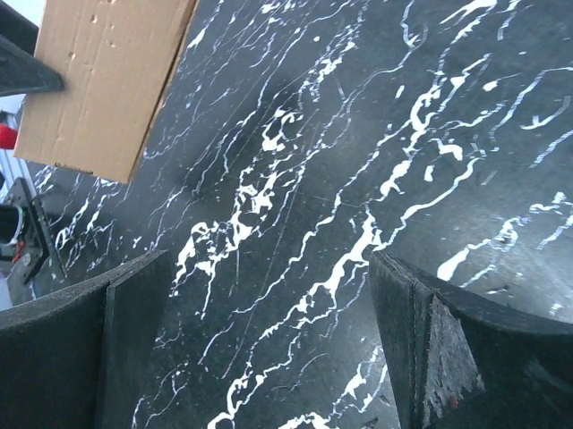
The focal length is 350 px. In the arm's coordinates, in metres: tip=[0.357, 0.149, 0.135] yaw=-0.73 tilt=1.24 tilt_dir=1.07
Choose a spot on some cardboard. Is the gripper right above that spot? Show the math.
Cardboard: pixel (114, 49)
Spot straight below the gripper: (364, 282)
Error right in the picture ≈ -0.140 m
Error up in the picture ≈ 0.171 m
Picture right, in the arm's axes = (cos(yaw), sin(yaw)) = (cos(-0.73), sin(-0.73)) = (0.745, -0.667)
Picture up, in the arm's axes = (-sin(yaw), cos(yaw)) = (0.667, 0.745)
Move = error right × picture right + error up × picture up = -0.140 × (0.745, -0.667) + 0.171 × (0.667, 0.745) = (0.010, 0.221) m
Target = tip + move = (0.357, 0.149) + (0.010, 0.221) = (0.367, 0.370) m
Distance to move = √(0.010² + 0.221²) = 0.221 m
Lined up (within 0.02 m)? 0.221 ≥ 0.02, so no
